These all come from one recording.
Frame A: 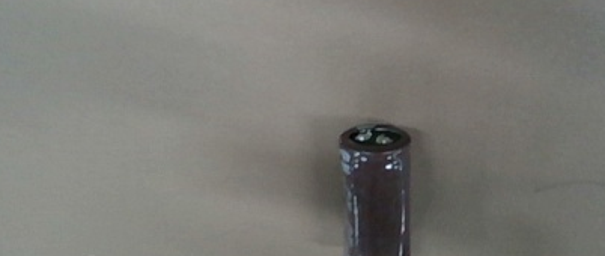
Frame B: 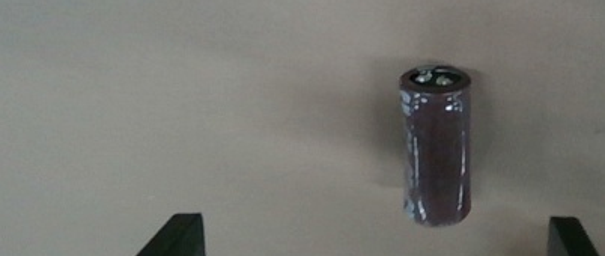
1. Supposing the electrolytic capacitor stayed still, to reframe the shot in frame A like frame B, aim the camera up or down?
Down.
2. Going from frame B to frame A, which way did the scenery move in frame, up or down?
Down.
